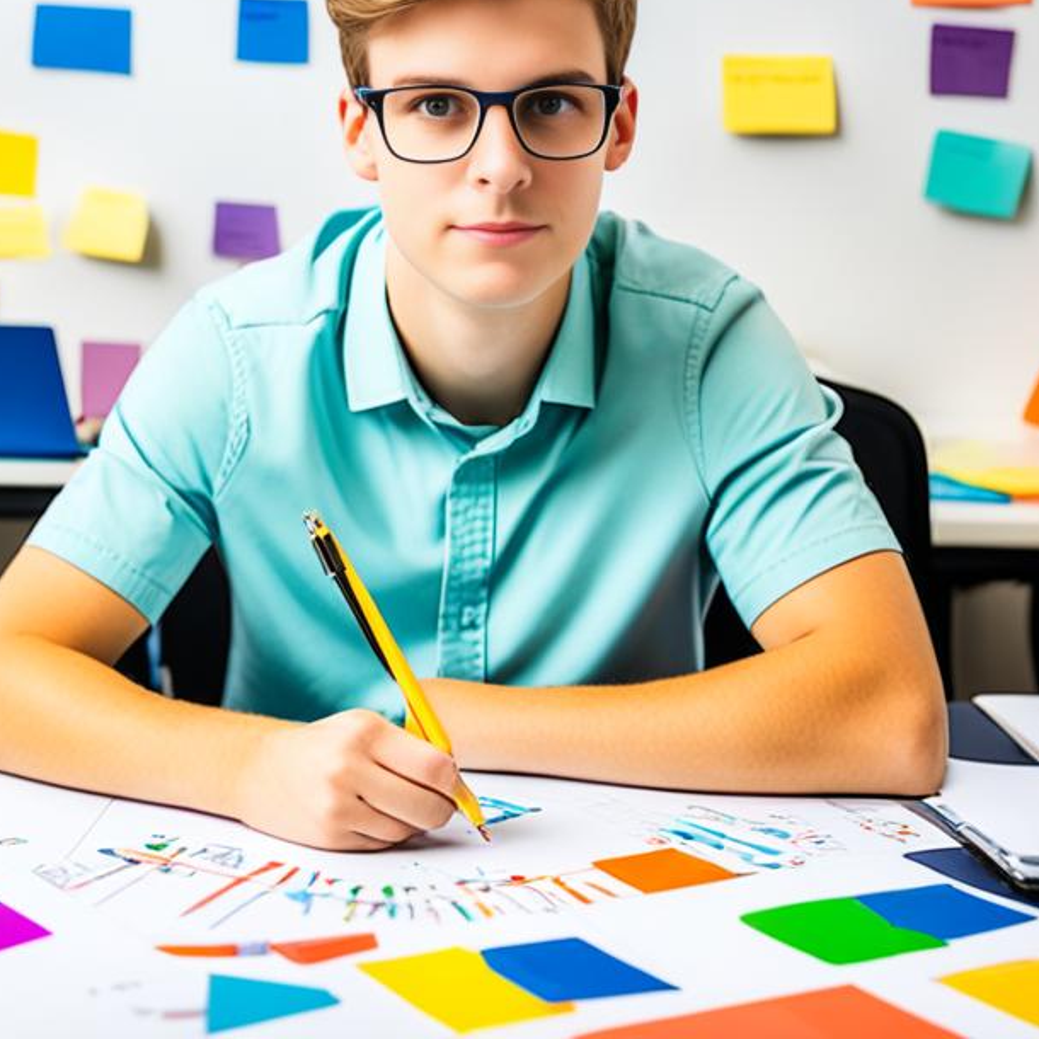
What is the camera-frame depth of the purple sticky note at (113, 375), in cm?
253.1
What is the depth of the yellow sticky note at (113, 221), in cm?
250.6
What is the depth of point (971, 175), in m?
2.408
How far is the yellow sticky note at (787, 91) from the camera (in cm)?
241.7
